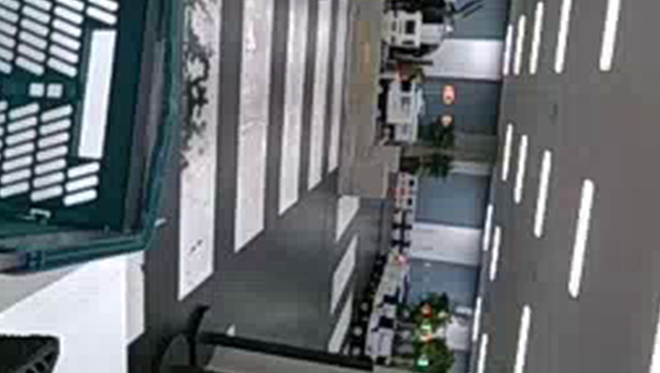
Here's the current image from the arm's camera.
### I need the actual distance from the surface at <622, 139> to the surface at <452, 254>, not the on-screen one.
About 9.46 metres

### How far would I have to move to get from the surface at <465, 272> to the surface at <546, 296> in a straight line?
About 6.88 metres

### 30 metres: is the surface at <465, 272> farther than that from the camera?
No

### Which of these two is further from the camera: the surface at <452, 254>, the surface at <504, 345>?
The surface at <452, 254>

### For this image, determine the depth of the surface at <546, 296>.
About 7.57 metres

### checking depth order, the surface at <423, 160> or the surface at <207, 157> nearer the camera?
The surface at <207, 157>

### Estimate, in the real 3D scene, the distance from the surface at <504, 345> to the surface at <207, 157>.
About 8.51 metres

